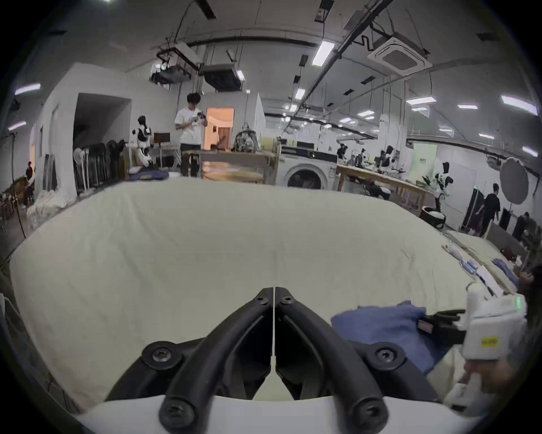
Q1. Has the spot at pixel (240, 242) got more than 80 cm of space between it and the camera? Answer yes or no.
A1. no

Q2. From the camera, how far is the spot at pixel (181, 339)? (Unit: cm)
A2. About 15.5 cm from the camera.

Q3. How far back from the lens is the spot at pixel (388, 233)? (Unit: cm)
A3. Approximately 54.4 cm.

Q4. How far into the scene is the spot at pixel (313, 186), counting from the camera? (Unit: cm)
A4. Somewhere near 159.0 cm.

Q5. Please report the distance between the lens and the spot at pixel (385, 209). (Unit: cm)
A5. Approximately 85.4 cm.

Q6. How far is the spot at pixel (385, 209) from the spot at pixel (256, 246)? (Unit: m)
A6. Approximately 0.900 m.

